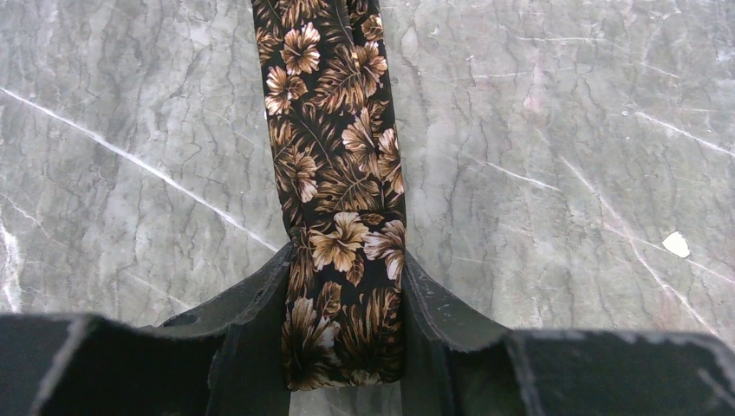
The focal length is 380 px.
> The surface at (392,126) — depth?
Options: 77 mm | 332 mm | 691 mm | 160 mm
160 mm
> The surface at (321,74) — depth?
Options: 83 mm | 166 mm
166 mm
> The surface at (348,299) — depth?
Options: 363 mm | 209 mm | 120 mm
120 mm
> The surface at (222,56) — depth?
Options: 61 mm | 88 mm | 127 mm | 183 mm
183 mm
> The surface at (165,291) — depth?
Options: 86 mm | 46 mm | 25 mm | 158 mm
158 mm
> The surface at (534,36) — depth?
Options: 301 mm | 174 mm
174 mm
